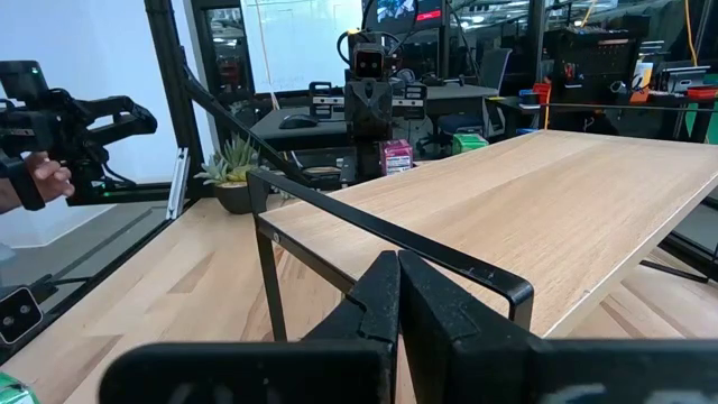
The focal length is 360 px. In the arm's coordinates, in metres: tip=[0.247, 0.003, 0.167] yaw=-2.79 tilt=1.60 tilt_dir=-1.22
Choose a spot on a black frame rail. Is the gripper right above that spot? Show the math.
Black frame rail: at (497, 279)
Spot straight below the gripper: (403, 372)
Error right in the image: about 0.030 m
Error up in the image: about 0.003 m
Image right, in the arm's axes = (cos(yaw), sin(yaw)) = (cos(-2.79), sin(-2.79)) = (-0.939, -0.344)
Image up, in the arm's axes = (-sin(yaw), cos(yaw)) = (0.344, -0.939)
Move = error right * image right + error up * image up = 0.030 * (-0.939, -0.344) + 0.003 * (0.344, -0.939) = (-0.027, -0.013) m
New position = tip + move = (0.247, 0.003) + (-0.027, -0.013) = (0.220, -0.010) m
Length of the move = sqrt((-0.027)^2 + (-0.013)^2) = 0.030 m
Lined up (within 0.02 m)? 0.030 >= 0.02, so no
